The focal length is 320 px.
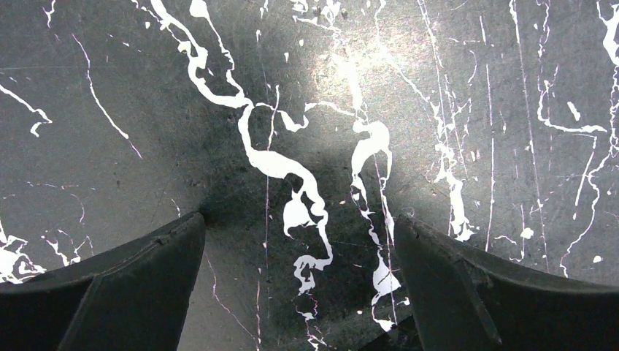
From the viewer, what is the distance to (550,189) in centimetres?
16.1

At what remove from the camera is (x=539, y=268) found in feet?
0.573

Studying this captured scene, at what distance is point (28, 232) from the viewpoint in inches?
5.74

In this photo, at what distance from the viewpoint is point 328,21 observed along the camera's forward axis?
0.131 metres

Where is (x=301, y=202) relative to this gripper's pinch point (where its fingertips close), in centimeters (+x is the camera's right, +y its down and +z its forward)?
(0.1, -0.6, 0.3)

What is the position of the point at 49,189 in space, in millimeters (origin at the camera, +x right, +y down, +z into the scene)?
(-115, 5, 141)

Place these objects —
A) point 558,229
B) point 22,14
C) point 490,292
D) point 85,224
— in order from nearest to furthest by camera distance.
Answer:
point 490,292
point 22,14
point 85,224
point 558,229

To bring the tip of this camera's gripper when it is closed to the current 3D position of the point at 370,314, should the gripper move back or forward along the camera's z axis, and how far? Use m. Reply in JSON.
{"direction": "forward", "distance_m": 0.025}

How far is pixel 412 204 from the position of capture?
15.7cm

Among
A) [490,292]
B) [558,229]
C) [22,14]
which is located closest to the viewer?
[490,292]

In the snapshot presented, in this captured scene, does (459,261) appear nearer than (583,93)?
Yes

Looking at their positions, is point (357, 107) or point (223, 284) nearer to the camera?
point (357, 107)

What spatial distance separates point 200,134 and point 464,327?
0.121 meters

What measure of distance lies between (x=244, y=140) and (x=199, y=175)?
0.026 meters

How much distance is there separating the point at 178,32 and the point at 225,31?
19 millimetres

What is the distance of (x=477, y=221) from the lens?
163 mm

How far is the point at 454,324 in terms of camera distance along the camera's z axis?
0.093 m

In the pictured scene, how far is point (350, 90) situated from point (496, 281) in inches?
3.71

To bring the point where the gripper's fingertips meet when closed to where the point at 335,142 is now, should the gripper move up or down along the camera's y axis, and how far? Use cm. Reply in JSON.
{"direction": "up", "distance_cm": 3.4}

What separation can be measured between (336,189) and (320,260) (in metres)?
0.039

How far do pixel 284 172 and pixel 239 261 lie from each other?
0.051m

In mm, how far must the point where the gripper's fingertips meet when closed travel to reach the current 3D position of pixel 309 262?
29

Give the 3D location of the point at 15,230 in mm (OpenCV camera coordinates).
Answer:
(-134, 24, 145)

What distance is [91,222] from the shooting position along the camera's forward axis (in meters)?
0.147

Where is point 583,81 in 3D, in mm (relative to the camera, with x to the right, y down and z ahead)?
(131, -45, 146)

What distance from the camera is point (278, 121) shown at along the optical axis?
0.461 feet

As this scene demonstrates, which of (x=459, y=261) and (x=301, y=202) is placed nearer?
(x=459, y=261)
